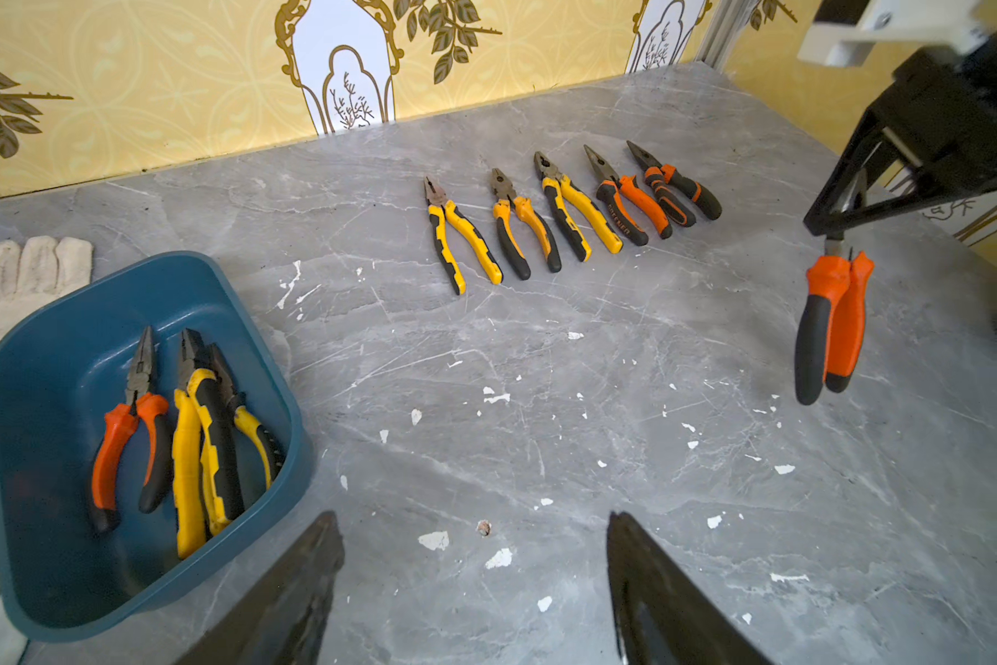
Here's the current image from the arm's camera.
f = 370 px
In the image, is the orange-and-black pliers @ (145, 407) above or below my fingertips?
Above

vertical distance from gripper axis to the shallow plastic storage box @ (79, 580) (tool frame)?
15.0 cm down

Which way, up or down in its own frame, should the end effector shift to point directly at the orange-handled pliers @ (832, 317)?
Down

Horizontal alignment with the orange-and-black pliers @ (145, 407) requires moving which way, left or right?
Left

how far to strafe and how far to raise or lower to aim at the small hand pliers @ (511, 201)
5.1 cm right, then 0.7 cm up

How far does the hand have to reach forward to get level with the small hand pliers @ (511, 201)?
About 39.3 cm

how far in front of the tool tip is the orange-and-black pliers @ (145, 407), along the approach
About 17.0 cm

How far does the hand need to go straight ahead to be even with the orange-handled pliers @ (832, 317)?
About 17.3 cm

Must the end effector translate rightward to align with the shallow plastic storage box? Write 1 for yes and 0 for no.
0

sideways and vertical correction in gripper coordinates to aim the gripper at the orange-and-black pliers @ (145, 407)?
25.5 cm left, then 10.1 cm down

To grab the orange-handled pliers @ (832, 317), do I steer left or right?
Right

